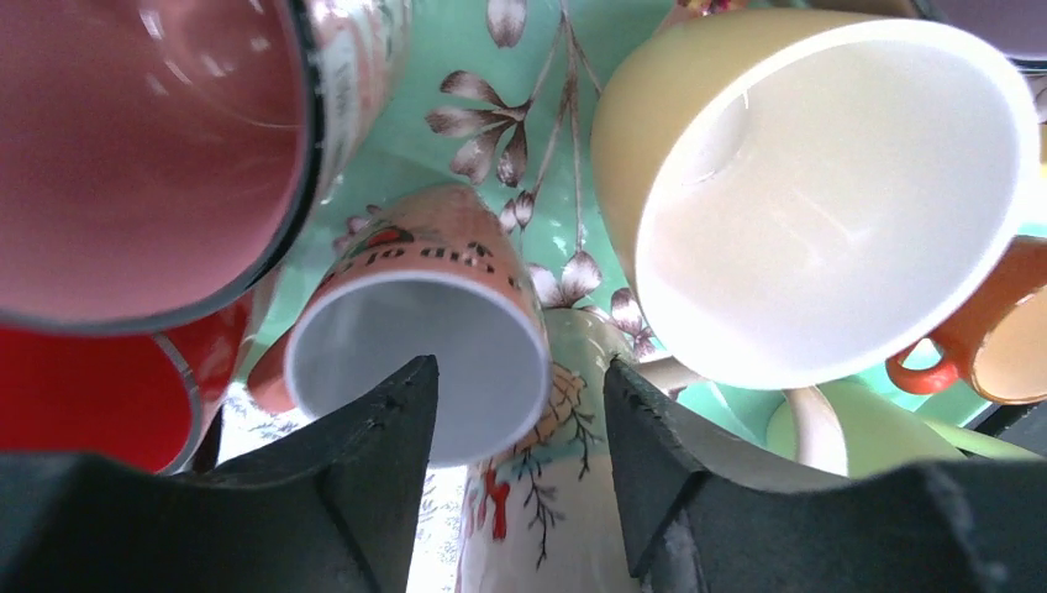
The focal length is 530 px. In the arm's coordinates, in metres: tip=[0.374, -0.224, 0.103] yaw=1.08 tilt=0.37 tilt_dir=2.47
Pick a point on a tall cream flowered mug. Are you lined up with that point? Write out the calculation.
Tall cream flowered mug: pixel (545, 496)
Spot straight below the gripper: (518, 369)
Gap right in the image ≈ 0.005 m
Gap up in the image ≈ -0.019 m
Image right, in the arm's axes = (cos(yaw), sin(yaw)) = (cos(1.08), sin(1.08)) = (0.471, 0.882)
Image up, in the arm's axes = (-sin(yaw), cos(yaw)) = (-0.882, 0.471)
Move = gap right × image right + gap up × image up = 0.005 × (0.471, 0.882) + (-0.019) × (-0.882, 0.471) = (0.019, -0.005) m
Target = tip + move = (0.374, -0.224) + (0.019, -0.005) = (0.393, -0.229) m
Length of the move = √(0.019² + (-0.005)²) = 0.01965 m
Lined up (within 0.02 m)? 0.01965 < 0.02, so yes
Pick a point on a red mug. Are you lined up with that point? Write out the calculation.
Red mug: pixel (87, 395)
Spot straight below the gripper: (518, 369)
Gap right in the image ≈ -0.137 m
Gap up in the image ≈ -0.018 m
Image right, in the arm's axes = (cos(yaw), sin(yaw)) = (cos(1.08), sin(1.08)) = (0.471, 0.882)
Image up, in the arm's axes = (-sin(yaw), cos(yaw)) = (-0.882, 0.471)
Move = gap right × image right + gap up × image up = -0.137 × (0.471, 0.882) + (-0.018) × (-0.882, 0.471) = (-0.049, -0.129) m
Target = tip + move = (0.374, -0.224) + (-0.049, -0.129) = (0.325, -0.353) m
Length of the move = √((-0.049)² + (-0.129)²) = 0.138 m
Lined up (within 0.02 m)? 0.138 ≥ 0.02, so no
